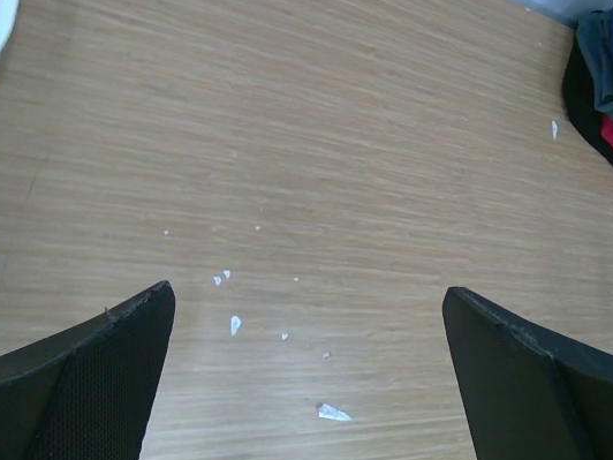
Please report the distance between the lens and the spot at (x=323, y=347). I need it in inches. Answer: Around 16.6 in
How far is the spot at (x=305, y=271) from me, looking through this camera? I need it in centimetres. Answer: Around 43.0 cm
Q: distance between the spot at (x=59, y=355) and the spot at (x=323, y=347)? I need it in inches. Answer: Around 13.8 in
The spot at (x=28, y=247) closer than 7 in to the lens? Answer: No
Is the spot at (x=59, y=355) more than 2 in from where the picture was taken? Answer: Yes
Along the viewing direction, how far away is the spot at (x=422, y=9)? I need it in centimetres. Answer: Around 57.0 cm
